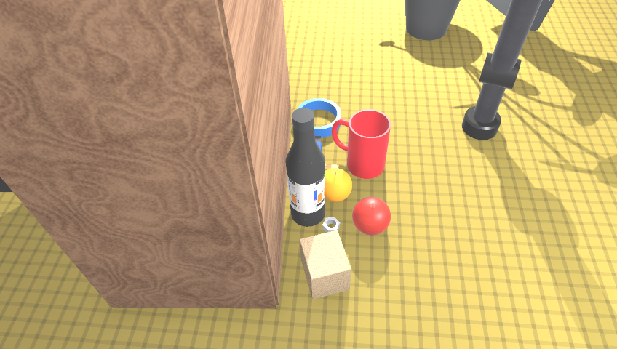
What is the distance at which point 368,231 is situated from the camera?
0.751 m

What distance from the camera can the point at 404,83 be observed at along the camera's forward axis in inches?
40.52

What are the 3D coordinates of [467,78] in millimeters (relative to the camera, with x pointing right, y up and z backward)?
(352, 212, -1032)

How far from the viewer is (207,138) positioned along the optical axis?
0.421 m

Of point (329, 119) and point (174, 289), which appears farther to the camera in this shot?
point (329, 119)

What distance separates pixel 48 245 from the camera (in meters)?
0.788

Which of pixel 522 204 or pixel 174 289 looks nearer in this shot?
pixel 174 289

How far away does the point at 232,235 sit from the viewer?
547 mm

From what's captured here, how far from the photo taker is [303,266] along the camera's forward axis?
74.5 centimetres

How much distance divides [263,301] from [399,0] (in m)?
0.915

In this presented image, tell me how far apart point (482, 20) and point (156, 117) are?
1017 millimetres

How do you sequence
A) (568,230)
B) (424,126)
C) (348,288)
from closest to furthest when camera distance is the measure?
(348,288) → (568,230) → (424,126)

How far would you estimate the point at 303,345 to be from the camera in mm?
667

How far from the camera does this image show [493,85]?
2.709 feet

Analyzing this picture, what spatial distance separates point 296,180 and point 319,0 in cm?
73.4

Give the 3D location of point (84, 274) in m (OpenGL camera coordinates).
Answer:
(-0.303, -0.135, -0.631)

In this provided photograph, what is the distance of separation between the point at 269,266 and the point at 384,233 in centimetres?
24.6

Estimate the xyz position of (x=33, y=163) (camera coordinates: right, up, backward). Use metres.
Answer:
(-0.268, 0.010, -0.454)

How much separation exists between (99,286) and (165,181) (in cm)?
28.6

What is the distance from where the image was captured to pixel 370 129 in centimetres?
85.6

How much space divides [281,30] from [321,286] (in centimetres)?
40.7

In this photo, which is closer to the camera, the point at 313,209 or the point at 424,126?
the point at 313,209

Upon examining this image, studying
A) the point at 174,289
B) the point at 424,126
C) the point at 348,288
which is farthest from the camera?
the point at 424,126
